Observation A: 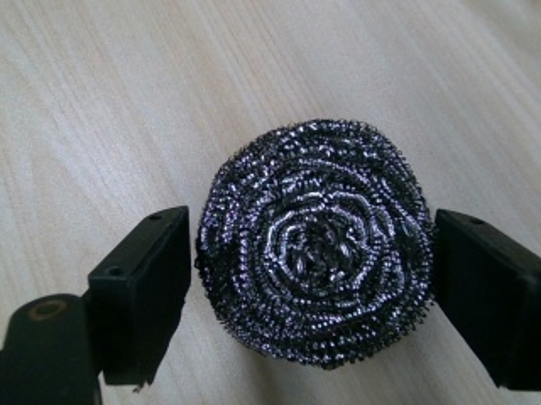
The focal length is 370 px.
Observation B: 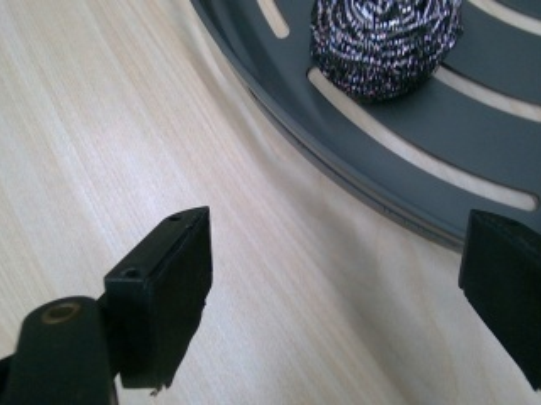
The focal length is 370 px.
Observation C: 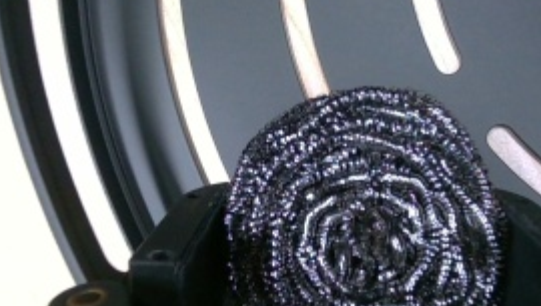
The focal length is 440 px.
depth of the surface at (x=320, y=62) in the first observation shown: 4.9 inches
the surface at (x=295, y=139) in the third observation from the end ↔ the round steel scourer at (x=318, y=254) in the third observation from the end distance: 1.1 inches
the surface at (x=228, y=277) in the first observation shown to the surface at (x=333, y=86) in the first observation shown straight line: 2.9 inches
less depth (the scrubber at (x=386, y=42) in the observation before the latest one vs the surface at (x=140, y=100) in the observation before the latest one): The scrubber at (x=386, y=42) in the observation before the latest one
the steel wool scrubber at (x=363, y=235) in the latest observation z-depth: 2.6 inches
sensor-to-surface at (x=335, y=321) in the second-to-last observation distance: 6.3 inches
